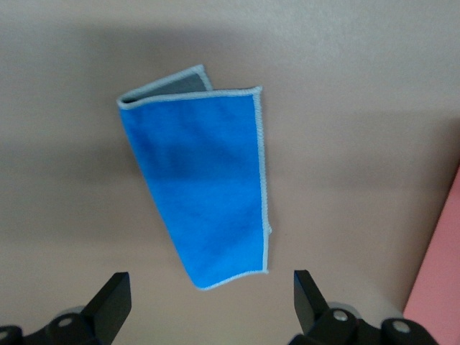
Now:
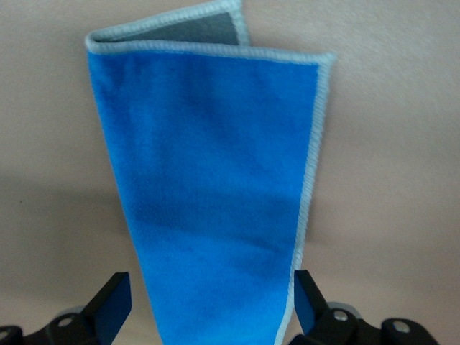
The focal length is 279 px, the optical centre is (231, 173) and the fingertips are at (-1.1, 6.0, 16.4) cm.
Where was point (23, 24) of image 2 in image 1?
[78, 98]
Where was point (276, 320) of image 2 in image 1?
[259, 248]
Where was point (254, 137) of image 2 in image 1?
[224, 140]
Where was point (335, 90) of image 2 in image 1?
[265, 106]
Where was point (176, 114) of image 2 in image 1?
[177, 135]
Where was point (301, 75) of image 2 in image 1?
[244, 101]
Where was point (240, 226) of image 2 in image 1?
[226, 194]
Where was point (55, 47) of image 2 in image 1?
[99, 108]
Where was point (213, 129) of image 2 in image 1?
[200, 139]
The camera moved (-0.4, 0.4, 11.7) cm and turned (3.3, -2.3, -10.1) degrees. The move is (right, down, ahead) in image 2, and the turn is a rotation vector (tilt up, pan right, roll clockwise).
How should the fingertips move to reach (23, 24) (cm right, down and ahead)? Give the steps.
In image 1: (78, 98)
Lens distortion: small
Without the rotation = (78, 98) rotated by (-3.3, 2.3, 10.1) degrees = (108, 93)
Disparity in x = 108 - 23 = 85 px
Pixels from centre = 108 - 231 = -123 px
Depth = (focal length · move right - pixels from centre · move ahead) / disparity = (279 · (-0.4) - (-123) · 11.7) / 85 = (-111.6 - (-1439.1)) / 85 = 1327.5 / 85 = 15.6 cm
Right of the camera ≈ -11.8 cm
Down from the camera ≈ -8.4 cm
From the fingertips = (right, down, depth) - fingertips = (-11.8, -8.4, 15.6) - (-1.1, 6.0, 16.4) = (-10.7, -14.4, -0.8) cm
If I closed now, would that point be between the fingertips? no
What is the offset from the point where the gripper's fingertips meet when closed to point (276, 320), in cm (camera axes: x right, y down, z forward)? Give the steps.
In image 1: (259, 248)
Lens distortion: small
Without the rotation = (259, 248) rotated by (-3.3, 2.3, 10.1) degrees = (256, 271)
Disparity in y = 271 - 320 = -49 px
Pixels from centre = 271 - 173 = 98 px
Depth = (focal length · move down - pixels from centre · move ahead) / disparity = (279 · 0.4 - 98 · 11.7) / (-49) = (111.6 - 1146.6) / (-49) = -1035 / (-49) = 21.1 cm
Right of the camera = (x - centre x) · depth / focal length = (276 - 231) · 21.1 / 279 = 3.4 cm
Down from the camera = (y - centre y) · depth / focal length = (320 - 173) · 21.1 / 279 = 11.1 cm
From the fingertips = (right, down, depth) - fingertips = (3.4, 11.1, 21.1) - (-1.1, 6.0, 16.4) = (4.5, 5.1, 4.7) cm
If I closed now, would that point be between the fingertips? no
